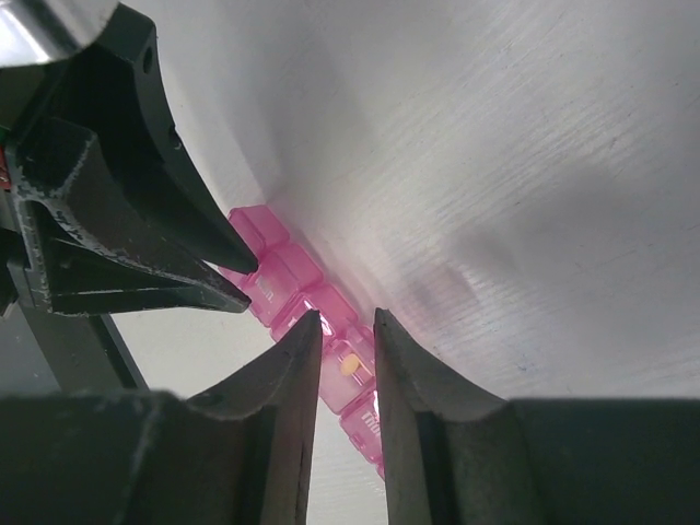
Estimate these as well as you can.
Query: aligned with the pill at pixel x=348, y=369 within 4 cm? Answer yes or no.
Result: No
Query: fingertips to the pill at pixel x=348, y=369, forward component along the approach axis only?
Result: 0.6 in
